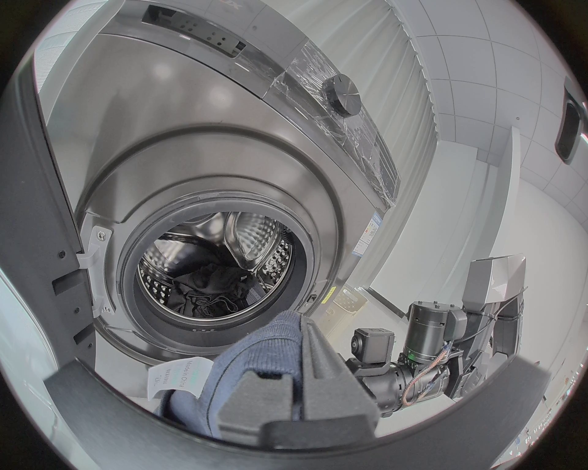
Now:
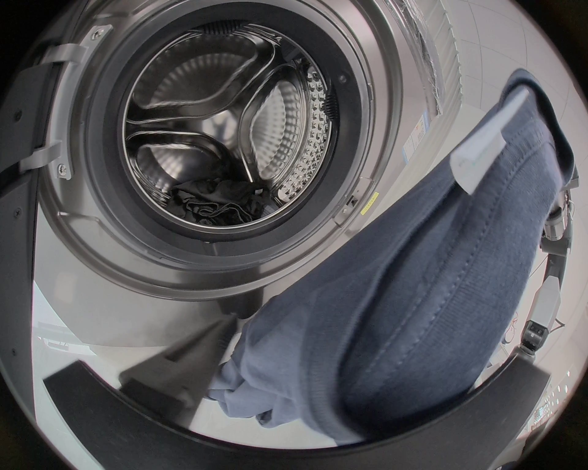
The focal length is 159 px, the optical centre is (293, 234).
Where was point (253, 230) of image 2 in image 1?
[239, 320]
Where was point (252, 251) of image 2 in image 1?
[236, 339]
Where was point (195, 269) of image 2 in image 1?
[197, 353]
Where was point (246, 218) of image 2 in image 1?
[232, 308]
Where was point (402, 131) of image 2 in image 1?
[350, 241]
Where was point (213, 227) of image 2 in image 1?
[208, 318]
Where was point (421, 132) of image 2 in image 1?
[374, 229]
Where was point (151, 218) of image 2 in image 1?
[166, 322]
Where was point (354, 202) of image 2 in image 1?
[314, 298]
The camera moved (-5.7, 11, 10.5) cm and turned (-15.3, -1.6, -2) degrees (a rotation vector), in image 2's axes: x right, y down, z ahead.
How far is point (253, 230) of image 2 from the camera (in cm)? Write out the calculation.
Same point in image 1: (239, 320)
Lens distortion: too large to triangulate
Depth by eye ≈ 27.3 cm
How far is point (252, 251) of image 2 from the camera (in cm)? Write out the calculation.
Same point in image 1: (236, 339)
Lens distortion: too large to triangulate
Depth by eye ≈ 23.5 cm
